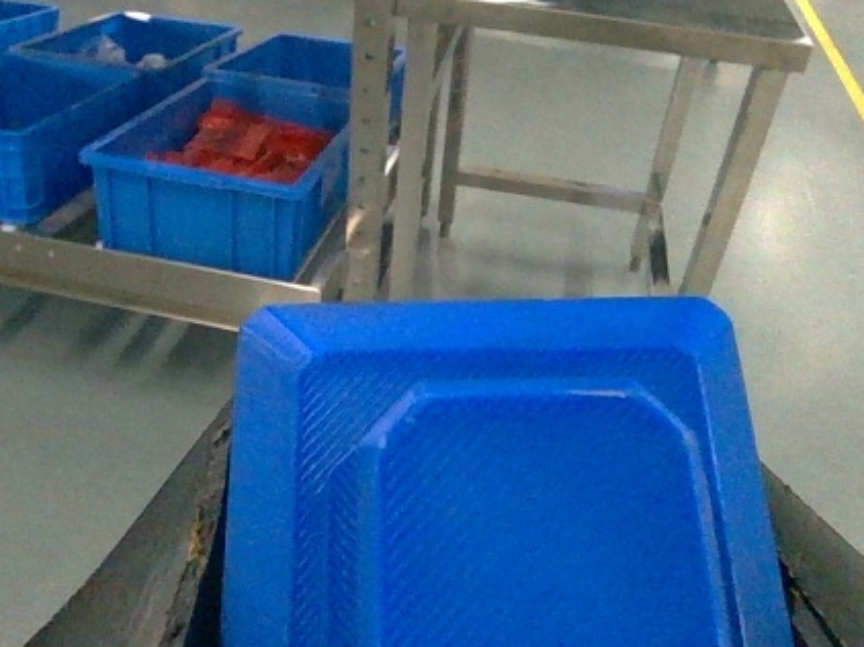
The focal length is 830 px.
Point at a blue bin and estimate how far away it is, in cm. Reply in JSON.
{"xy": [500, 504], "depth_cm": 6.6}
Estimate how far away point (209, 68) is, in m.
1.692
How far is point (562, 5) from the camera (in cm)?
112.7
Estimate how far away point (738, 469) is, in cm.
6.9
